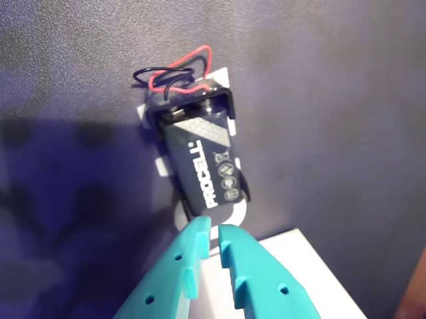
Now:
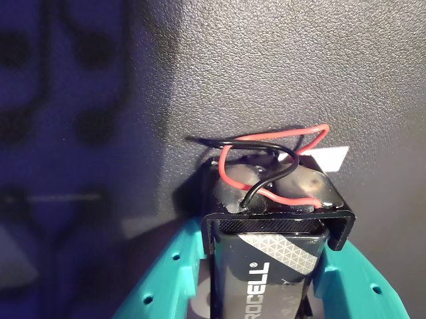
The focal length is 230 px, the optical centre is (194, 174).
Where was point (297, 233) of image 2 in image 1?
moved
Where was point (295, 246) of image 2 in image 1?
moved
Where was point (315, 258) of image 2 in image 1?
on the gripper
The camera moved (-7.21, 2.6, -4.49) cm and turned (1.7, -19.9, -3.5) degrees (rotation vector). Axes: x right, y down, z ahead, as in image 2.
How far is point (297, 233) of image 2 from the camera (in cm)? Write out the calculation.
Match in image 1: it moved, so can't triangulate
Depth ≈ 8.0 cm
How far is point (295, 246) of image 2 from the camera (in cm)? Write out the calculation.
Match in image 1: it moved, so can't triangulate
Depth ≈ 8.1 cm
